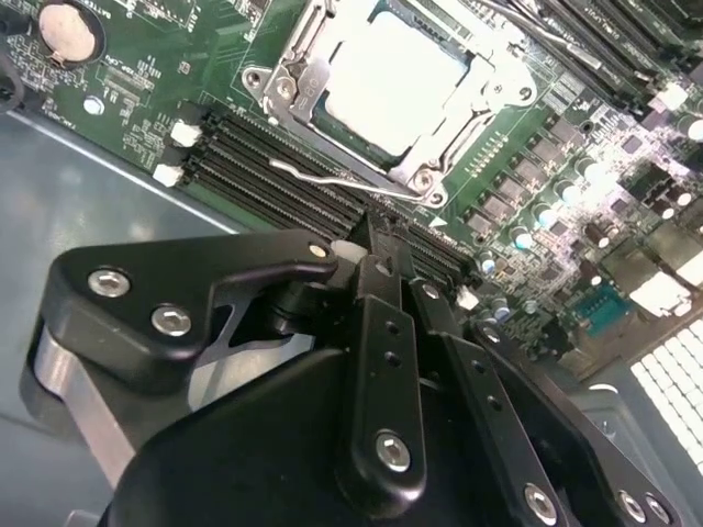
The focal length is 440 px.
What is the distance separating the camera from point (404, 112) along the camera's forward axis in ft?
0.565

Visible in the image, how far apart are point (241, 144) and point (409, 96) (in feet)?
0.240

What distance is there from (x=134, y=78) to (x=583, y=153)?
7.51 inches

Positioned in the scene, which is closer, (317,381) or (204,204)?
(317,381)

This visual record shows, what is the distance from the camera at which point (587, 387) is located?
0.710 feet

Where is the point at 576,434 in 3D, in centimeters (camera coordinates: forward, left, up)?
(9.1, -4.8, -3.6)

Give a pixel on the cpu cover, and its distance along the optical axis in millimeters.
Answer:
(311,68), 165 millimeters

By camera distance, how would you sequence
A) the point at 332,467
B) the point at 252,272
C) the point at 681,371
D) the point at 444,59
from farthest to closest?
the point at 681,371
the point at 444,59
the point at 252,272
the point at 332,467

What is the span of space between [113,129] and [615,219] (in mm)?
231

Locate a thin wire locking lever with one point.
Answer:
(323,180)

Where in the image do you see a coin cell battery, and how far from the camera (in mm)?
(68, 31), 161 mm

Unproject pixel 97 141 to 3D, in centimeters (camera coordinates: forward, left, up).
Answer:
(19.0, 11.1, 5.3)

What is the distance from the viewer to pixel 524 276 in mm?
223

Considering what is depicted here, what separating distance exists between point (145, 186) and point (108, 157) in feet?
0.066

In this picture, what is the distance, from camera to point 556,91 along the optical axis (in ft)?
0.569

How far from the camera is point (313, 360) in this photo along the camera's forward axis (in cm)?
8.3

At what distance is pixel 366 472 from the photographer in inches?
2.28

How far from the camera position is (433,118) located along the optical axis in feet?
0.572

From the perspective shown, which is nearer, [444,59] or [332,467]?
[332,467]

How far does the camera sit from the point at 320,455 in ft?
0.211
